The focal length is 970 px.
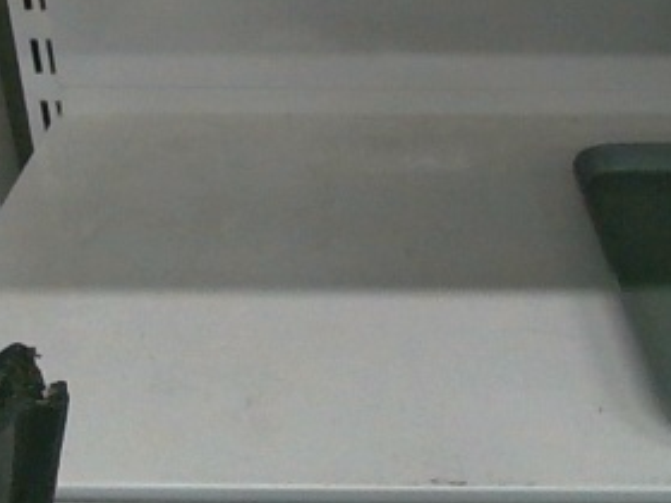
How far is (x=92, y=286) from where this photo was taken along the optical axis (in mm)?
526

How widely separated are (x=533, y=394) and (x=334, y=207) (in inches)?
7.35

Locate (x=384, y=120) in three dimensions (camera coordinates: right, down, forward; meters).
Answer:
(0.034, -0.091, 0.666)

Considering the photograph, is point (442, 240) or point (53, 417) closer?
point (53, 417)

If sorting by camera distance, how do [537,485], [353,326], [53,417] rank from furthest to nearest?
1. [353,326]
2. [537,485]
3. [53,417]

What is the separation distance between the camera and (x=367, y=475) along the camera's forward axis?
41.6 centimetres

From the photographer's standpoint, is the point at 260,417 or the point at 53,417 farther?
the point at 260,417

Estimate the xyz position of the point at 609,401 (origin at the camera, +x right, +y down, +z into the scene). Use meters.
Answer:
(0.124, 0.067, 0.446)

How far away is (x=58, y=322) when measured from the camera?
0.50 metres

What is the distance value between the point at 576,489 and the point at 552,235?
18.4 centimetres

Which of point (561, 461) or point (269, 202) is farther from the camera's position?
point (269, 202)

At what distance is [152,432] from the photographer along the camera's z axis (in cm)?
43.8

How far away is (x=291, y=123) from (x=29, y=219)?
187 millimetres

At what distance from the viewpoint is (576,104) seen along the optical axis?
665 millimetres

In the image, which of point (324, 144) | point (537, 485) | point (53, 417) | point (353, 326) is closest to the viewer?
point (53, 417)

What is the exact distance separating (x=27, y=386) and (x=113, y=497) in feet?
1.10

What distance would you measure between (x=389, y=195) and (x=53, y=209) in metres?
0.20

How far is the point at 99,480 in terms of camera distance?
1.370 ft

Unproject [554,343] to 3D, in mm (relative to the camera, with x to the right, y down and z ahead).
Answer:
(107, 44, 478)

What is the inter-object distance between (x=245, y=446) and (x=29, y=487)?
336mm

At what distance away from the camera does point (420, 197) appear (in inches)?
23.25

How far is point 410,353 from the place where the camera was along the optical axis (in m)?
0.48

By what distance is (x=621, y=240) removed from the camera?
54.4cm
